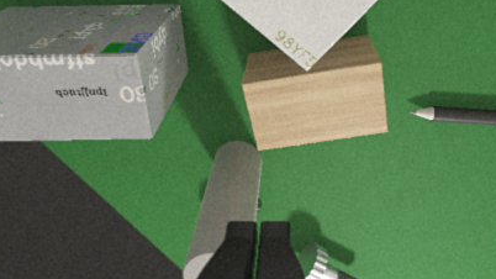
1. Report the horizontal and vertical correction that brings the gripper in line with the block at <315, 95>. Use centimeters.
right by 1.8, up by 0.1
2. how far do I still have to push forward to be even with the bolt
Use centimeters. Number only.
8.9
3. The cylinder, left of the hand or right of it?
left
4. is the box at <66, 73> more right than the gripper fingers
Return a boolean.
False
